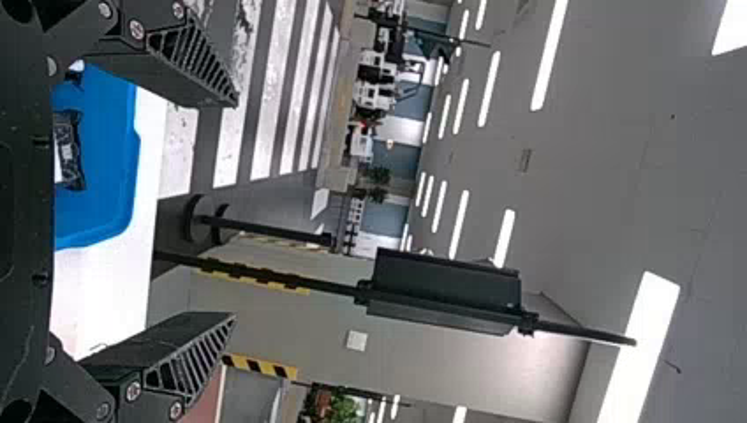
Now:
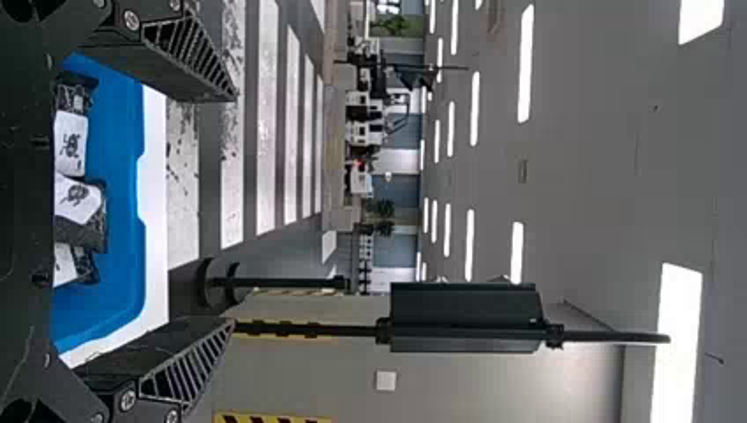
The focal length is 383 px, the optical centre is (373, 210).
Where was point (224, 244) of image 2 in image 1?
[216, 183]
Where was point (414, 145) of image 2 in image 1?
[421, 116]
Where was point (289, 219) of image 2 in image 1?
[285, 170]
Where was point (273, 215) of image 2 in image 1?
[269, 163]
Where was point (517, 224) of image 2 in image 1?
[509, 211]
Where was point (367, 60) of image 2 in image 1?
[388, 20]
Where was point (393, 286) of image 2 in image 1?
[379, 251]
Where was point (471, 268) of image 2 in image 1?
[456, 247]
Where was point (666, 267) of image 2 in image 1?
[647, 275]
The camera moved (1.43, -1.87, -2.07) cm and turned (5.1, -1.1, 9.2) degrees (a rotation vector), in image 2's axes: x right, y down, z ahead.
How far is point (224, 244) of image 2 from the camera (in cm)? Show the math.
Same point in image 1: (216, 183)
Lens distortion: small
With the camera's turn undone = (216, 183) rotated by (-5.1, 1.1, -9.2) degrees = (225, 242)
Shift in y = 242 - 244 = -2 px, too small to triangulate
Depth by eye ≈ 271.6 cm
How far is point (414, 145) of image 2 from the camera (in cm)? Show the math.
Same point in image 1: (421, 116)
Lens distortion: small
With the camera's turn undone = (421, 116) rotated by (-5.1, 1.1, -9.2) degrees = (415, 144)
Shift in x = 415 - 414 = 1 px, too small to triangulate
Depth by eye ≈ 1182.7 cm
